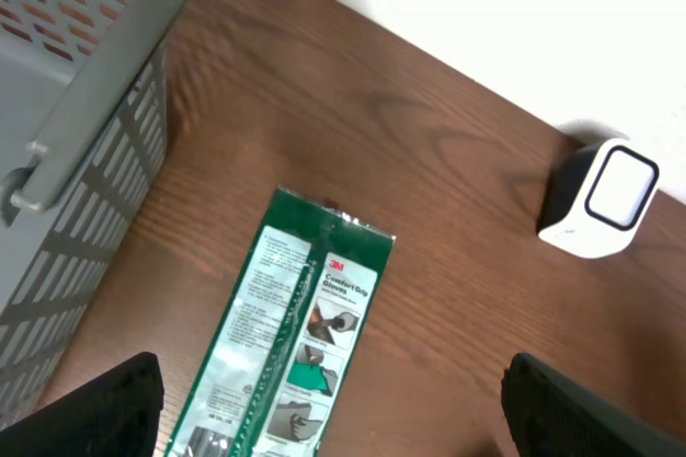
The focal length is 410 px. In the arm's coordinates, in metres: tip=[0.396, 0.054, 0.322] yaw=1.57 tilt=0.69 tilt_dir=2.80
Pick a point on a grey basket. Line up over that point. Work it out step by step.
Grey basket: at (12, 290)
Where the gripper would land: (240, 323)
Gap right in the image ≈ -0.101 m
Gap up in the image ≈ 0.020 m
Image right, in the arm's axes = (cos(yaw), sin(yaw)) = (cos(1.57), sin(1.57)) = (0.001, 1.000)
Image up, in the arm's axes = (-sin(yaw), cos(yaw)) = (-1.000, 0.001)
Move = gap right × image right + gap up × image up = -0.101 × (0.001, 1.000) + 0.020 × (-1.000, 0.001) = (-0.020, -0.101) m
New position = tip + move = (0.396, 0.054) + (-0.020, -0.101) = (0.376, -0.047) m
Length of the move = √((-0.020)² + (-0.101)²) = 0.103 m
Already lined up (within 0.02 m)? 0.103 ≥ 0.02, so no
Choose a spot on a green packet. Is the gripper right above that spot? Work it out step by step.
Green packet: at (273, 370)
Where the gripper would land: (240, 323)
Gap right in the image ≈ 0.033 m
Gap up in the image ≈ -0.043 m
Image right, in the arm's axes = (cos(yaw), sin(yaw)) = (cos(1.57), sin(1.57)) = (0.001, 1.000)
Image up, in the arm's axes = (-sin(yaw), cos(yaw)) = (-1.000, 0.001)
Move = gap right × image right + gap up × image up = 0.033 × (0.001, 1.000) + (-0.043) × (-1.000, 0.001) = (0.043, 0.033) m
New position = tip + move = (0.396, 0.054) + (0.043, 0.033) = (0.439, 0.087) m
Length of the move = √(0.043² + 0.033²) = 0.054 m
Lined up (within 0.02 m)? 0.054 ≥ 0.02, so no
